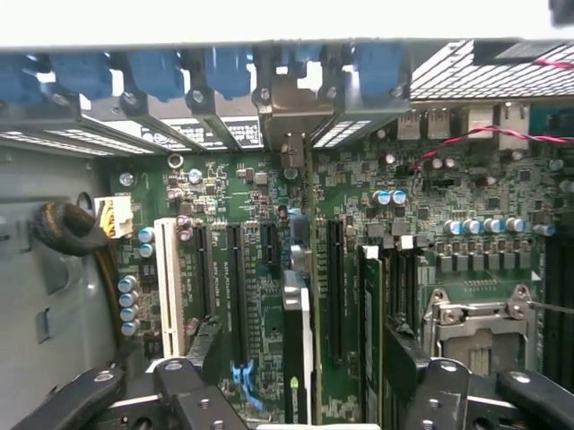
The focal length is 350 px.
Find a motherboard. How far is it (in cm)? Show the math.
Position in the image: (401, 235)
Opposite edges: (126, 297), (543, 255)
Span in pixels = √((543 - 126)² + (297 - 255)²) = 419 px
Actual span ≈ 26.7 cm
Distance from the camera = focal length × actual span / span in pixels = 350 × 26.7 / 419 = 22.3 cm
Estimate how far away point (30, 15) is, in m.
0.065
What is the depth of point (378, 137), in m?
0.211
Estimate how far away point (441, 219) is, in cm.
22.4
